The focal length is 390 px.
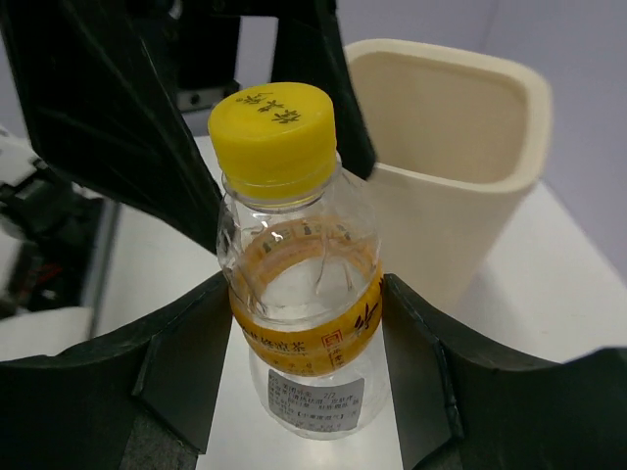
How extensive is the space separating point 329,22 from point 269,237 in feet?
0.409

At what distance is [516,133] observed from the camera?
0.368m

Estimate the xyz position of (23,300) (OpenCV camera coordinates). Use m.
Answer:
(-0.392, 0.089, 0.498)

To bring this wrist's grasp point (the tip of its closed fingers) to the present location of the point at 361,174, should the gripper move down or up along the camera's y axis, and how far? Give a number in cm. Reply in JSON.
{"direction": "up", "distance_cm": 4.8}

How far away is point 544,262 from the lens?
538 mm

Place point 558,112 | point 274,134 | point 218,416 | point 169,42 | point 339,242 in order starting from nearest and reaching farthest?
point 274,134 < point 339,242 < point 169,42 < point 218,416 < point 558,112

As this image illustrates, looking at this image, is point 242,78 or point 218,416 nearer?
point 218,416

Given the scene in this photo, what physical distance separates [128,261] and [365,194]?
0.403 m

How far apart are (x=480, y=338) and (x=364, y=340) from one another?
55 mm

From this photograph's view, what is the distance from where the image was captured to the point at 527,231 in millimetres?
575

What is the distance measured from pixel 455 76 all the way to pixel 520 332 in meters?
0.314

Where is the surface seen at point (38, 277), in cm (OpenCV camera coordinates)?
(-38.7, 6.2, 51.9)

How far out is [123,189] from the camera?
0.139m

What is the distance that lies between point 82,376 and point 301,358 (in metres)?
0.077

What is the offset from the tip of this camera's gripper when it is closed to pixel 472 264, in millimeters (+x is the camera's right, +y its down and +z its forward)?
(138, 10, 187)

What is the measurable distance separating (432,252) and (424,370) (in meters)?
0.253

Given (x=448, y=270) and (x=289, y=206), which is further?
(x=448, y=270)

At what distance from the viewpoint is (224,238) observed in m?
0.115

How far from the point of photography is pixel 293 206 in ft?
0.340

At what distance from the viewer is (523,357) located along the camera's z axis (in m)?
0.070

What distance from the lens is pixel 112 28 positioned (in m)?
0.109

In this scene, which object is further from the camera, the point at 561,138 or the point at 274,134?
the point at 561,138

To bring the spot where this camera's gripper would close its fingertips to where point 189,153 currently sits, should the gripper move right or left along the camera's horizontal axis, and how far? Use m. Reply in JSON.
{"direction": "left", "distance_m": 0.036}

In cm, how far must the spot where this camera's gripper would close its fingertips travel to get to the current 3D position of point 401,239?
19.0

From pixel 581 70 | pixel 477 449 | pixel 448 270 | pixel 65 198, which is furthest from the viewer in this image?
pixel 581 70

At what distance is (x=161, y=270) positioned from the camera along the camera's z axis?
1.755 feet

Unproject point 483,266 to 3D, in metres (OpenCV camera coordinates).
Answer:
(0.225, 0.048, 0.535)
